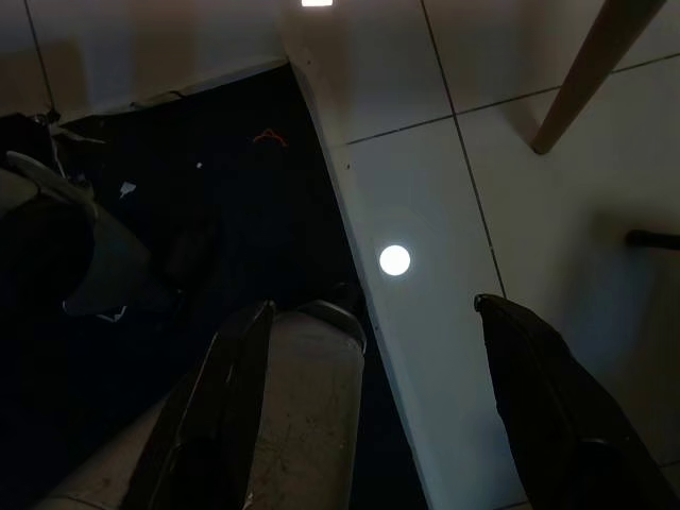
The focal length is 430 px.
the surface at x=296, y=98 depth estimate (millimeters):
682
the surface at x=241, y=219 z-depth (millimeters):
685
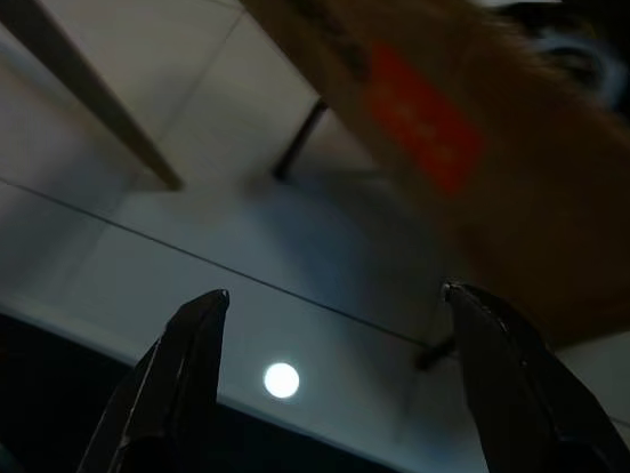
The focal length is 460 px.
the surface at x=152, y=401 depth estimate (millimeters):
72
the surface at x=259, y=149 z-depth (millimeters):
932
